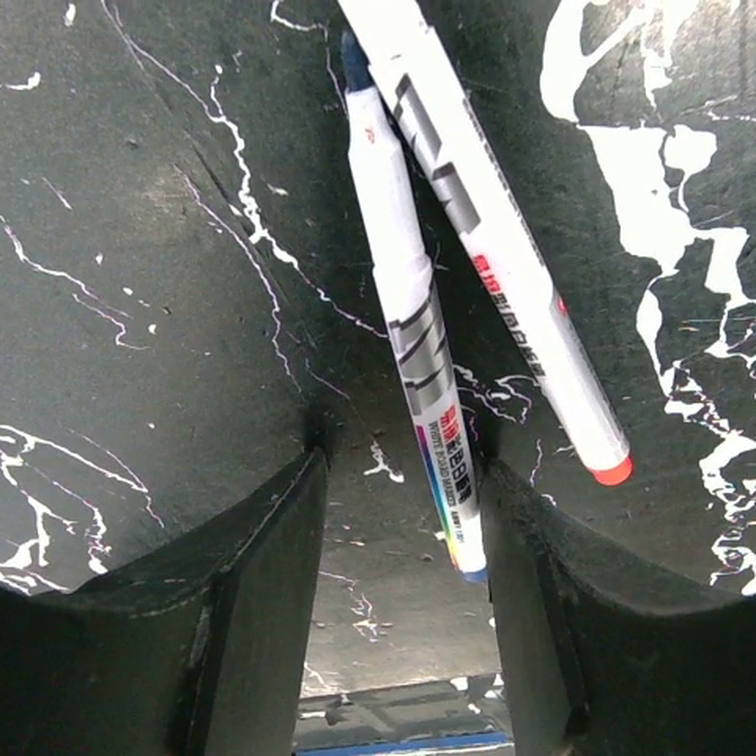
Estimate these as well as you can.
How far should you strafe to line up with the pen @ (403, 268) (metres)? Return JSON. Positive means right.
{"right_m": 0.001}

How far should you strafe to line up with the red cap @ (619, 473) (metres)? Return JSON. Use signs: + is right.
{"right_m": 0.049}

